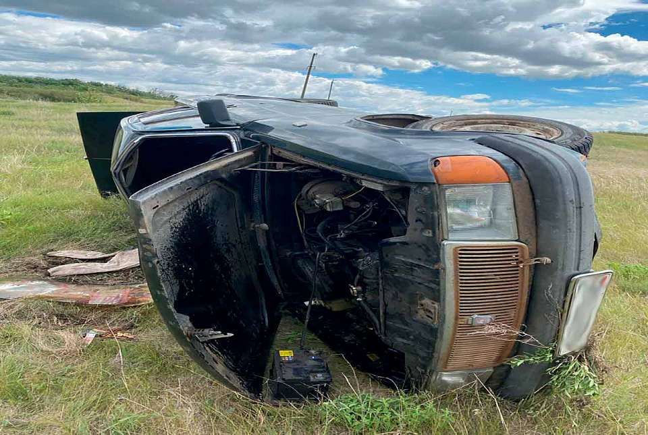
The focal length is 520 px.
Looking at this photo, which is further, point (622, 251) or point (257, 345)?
point (622, 251)

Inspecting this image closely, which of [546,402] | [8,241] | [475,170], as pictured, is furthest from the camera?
[8,241]

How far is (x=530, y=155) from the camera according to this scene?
221 centimetres

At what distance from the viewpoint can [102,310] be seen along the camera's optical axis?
3.76m

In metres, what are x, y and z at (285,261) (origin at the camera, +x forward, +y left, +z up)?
(3.13, 0.23, -0.26)

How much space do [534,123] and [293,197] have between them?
157 centimetres

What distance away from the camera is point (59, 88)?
3888cm

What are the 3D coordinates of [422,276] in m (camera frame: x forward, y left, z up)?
(2.25, -0.42, -0.26)

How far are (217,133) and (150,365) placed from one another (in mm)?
1446

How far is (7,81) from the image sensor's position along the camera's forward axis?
40.6 meters

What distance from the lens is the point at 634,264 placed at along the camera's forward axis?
5402 millimetres

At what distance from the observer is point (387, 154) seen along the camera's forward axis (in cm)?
232

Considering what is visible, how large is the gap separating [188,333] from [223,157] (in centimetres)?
88

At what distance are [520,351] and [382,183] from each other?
3.31 ft

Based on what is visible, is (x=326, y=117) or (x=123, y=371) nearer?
(x=123, y=371)

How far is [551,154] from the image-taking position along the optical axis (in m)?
2.24

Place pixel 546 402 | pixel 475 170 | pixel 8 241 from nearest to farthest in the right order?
pixel 475 170 → pixel 546 402 → pixel 8 241

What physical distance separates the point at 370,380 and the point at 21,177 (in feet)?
22.4

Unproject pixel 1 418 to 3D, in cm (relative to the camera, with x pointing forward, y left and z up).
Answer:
(249, 154, -96)

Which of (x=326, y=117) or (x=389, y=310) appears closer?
(x=389, y=310)

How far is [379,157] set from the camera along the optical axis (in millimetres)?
2307

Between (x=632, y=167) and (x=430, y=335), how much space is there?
18.4 meters

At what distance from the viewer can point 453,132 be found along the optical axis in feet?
8.79
